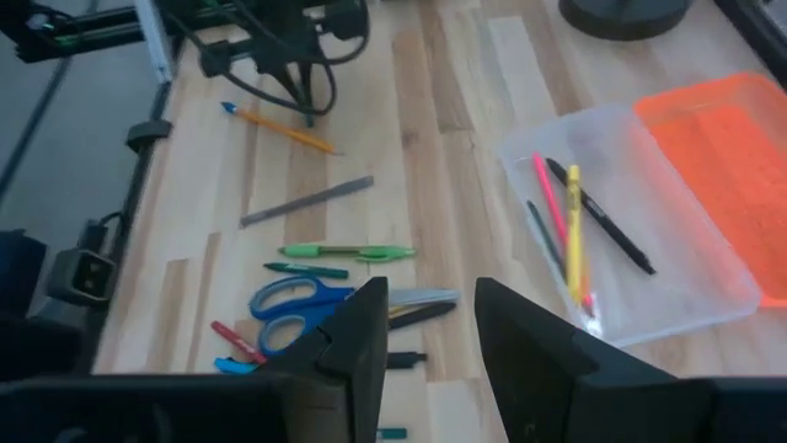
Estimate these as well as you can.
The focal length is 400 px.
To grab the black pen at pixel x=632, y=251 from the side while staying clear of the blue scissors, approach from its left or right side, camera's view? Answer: right
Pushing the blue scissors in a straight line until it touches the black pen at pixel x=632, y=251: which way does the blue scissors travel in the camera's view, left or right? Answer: right
